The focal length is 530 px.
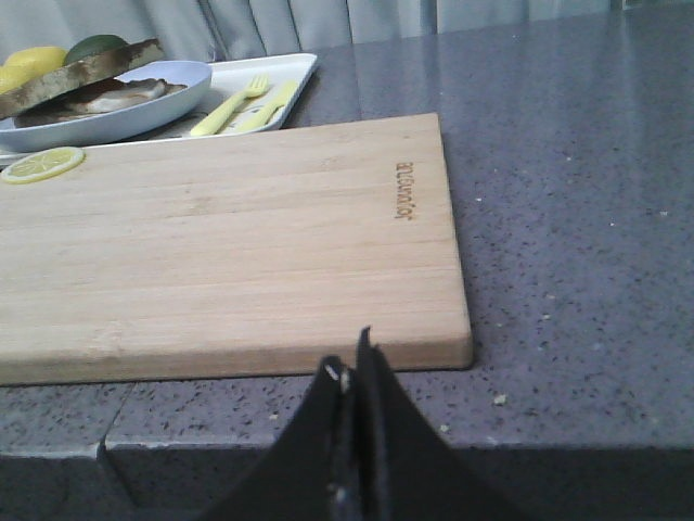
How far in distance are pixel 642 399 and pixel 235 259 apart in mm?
172

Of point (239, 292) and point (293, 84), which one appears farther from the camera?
point (293, 84)

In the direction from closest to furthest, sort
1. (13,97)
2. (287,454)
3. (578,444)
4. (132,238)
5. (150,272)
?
(287,454) → (578,444) → (150,272) → (132,238) → (13,97)

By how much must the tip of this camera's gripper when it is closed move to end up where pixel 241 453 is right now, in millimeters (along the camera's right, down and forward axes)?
(-38, 37, 63)

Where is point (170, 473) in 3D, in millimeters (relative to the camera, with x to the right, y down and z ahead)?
(-64, 79, 189)

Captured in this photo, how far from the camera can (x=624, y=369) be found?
0.18 m

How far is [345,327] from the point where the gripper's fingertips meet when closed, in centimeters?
8.0

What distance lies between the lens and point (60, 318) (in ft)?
0.76

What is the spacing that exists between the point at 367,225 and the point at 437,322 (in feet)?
0.26

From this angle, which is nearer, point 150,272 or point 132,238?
point 150,272

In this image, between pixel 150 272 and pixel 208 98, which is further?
pixel 208 98

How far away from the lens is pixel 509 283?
0.758 feet

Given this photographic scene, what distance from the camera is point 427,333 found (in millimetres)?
190

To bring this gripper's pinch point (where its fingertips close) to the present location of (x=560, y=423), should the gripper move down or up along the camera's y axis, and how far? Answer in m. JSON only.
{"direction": "down", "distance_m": 0.023}

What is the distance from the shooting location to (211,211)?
0.973 ft

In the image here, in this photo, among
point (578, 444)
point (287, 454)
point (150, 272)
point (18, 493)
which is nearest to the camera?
point (287, 454)

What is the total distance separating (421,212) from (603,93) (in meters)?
0.23

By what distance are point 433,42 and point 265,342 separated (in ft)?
1.78

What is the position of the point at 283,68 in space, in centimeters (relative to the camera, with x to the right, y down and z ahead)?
(-7.8, -20.8, 61.5)

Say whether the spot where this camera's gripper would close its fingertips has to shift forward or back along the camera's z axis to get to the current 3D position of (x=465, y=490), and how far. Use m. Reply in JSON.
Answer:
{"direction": "back", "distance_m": 0.050}

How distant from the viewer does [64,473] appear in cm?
19.5

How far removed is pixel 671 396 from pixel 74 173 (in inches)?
14.98

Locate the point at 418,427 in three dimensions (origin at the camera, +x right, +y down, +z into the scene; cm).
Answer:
(1.0, 2.8, 8.3)

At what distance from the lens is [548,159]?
0.33m

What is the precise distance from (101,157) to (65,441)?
263 millimetres

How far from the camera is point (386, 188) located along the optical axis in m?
0.29

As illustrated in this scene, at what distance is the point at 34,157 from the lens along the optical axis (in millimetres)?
413
